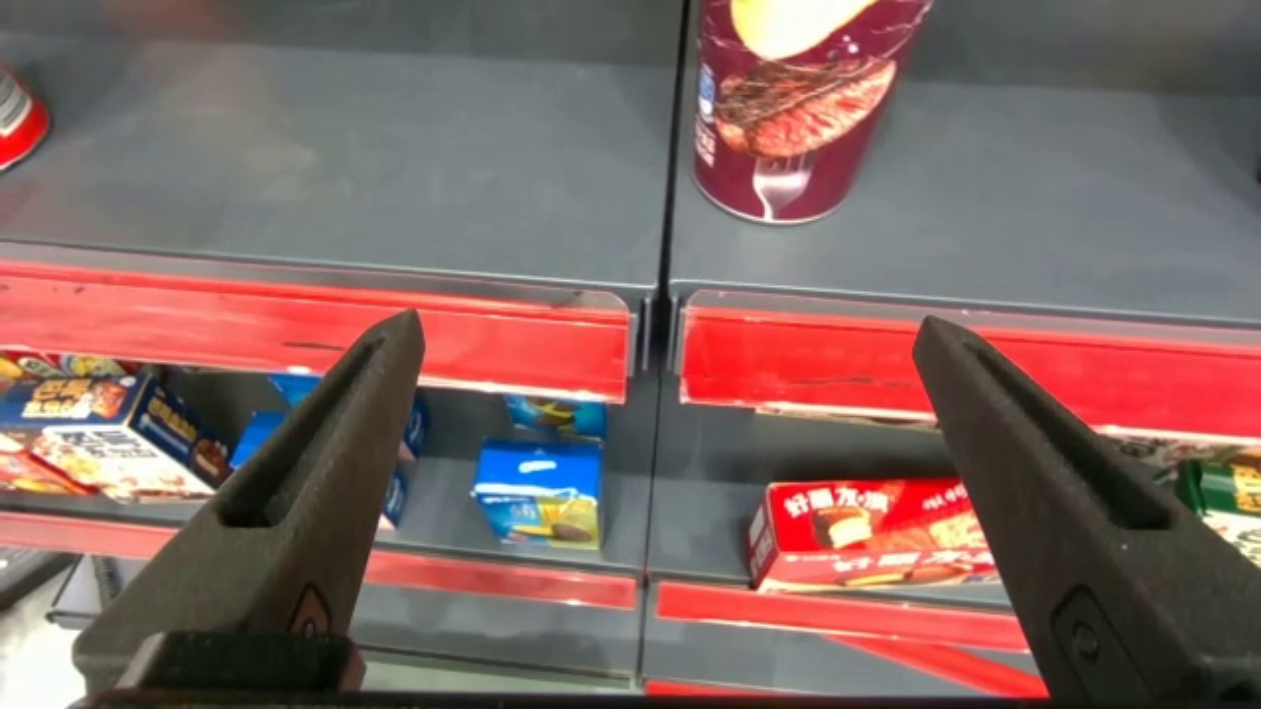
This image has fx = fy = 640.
Query: How far off is the blue box at pixel <542, 491> from whoever took this picture?
Result: 48.0 centimetres
Query: Camera distance of the red box at pixel <879, 532>?
Result: 47.1 centimetres
Query: Looking at the blue box at pixel <542, 491>, how wide is it?
Result: 9.7 centimetres
